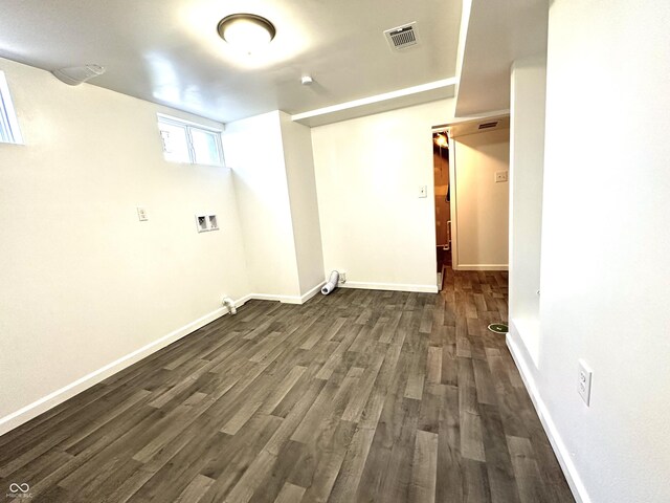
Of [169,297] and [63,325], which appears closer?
[63,325]

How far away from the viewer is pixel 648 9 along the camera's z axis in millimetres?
649

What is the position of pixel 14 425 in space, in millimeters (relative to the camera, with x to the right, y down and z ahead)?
(-2038, 1107, 1758)

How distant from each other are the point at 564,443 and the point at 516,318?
1021mm

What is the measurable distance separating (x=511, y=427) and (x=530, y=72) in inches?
84.8

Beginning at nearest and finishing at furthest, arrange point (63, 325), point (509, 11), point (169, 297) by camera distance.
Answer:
point (509, 11)
point (63, 325)
point (169, 297)

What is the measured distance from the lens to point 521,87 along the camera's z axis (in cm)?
185

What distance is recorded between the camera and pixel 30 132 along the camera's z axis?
1.88m

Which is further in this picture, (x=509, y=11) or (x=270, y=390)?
(x=270, y=390)

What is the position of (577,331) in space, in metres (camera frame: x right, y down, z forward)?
(0.94, 0.31, 1.07)

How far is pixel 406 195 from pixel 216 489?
3.17m

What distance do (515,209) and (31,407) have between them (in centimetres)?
357

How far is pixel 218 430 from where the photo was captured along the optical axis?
1.60 metres

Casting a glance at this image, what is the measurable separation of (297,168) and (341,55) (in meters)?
1.56

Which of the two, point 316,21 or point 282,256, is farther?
point 282,256

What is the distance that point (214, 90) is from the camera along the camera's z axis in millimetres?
2539

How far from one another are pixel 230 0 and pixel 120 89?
5.09 ft

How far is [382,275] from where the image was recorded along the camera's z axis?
12.4ft

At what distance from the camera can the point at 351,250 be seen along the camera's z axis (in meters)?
3.89

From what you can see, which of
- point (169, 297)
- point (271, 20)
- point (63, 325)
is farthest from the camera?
point (169, 297)

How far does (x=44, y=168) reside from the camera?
6.38 feet

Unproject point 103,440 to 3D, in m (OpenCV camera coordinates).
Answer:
(-1.35, 1.10, 1.61)

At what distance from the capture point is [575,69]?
1.02 meters
